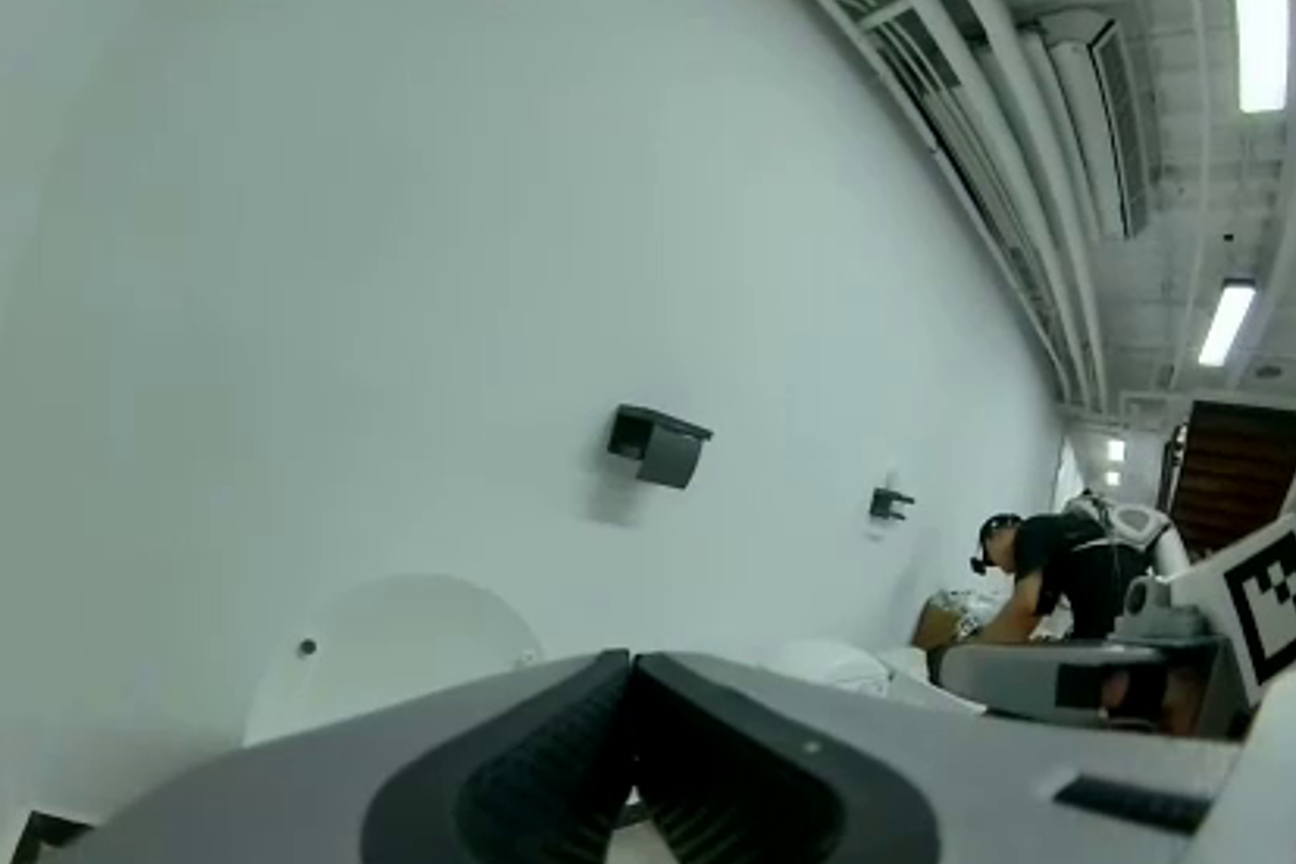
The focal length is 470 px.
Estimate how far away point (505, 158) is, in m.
0.750
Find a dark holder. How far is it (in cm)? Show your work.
Position in the image: (658, 446)
Edge pixels: (607, 430), (695, 462)
Apparent size = √((695 - 607)² + (462 - 430)²) = 94 px
True size ≈ 18.6 cm
Distance = focal length · true size / apparent size = 470 · 18.6 / 94 = 93.0 cm
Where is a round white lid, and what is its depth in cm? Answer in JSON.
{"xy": [402, 652], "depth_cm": 47.1}
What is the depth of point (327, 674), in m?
0.418
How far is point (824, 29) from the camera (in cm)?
122.2
